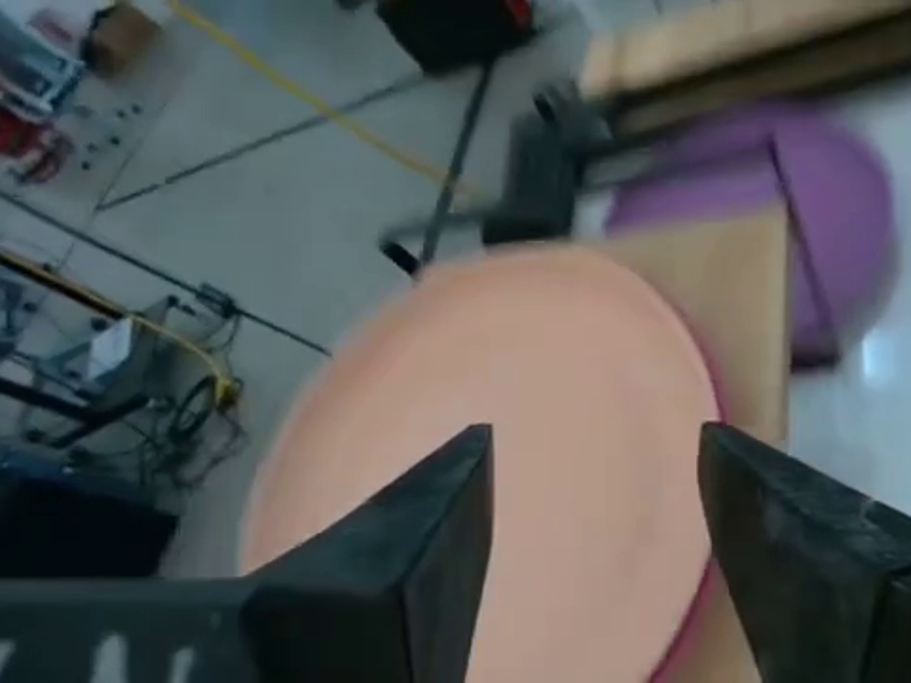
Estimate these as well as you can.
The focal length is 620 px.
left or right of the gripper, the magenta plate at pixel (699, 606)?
right
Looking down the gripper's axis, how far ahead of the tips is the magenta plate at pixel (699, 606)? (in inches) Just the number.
1.9
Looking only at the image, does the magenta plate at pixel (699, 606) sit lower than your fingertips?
yes
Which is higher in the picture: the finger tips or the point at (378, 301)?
the point at (378, 301)
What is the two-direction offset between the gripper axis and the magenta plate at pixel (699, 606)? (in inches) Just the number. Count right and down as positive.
(1.4, 3.1)
